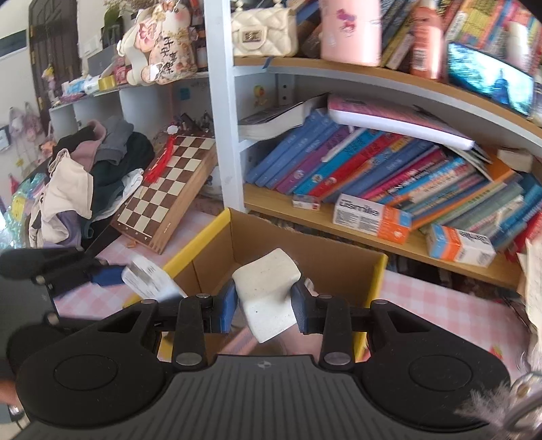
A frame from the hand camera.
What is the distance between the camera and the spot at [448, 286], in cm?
46.8 cm
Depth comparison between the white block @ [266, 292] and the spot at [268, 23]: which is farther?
The spot at [268, 23]
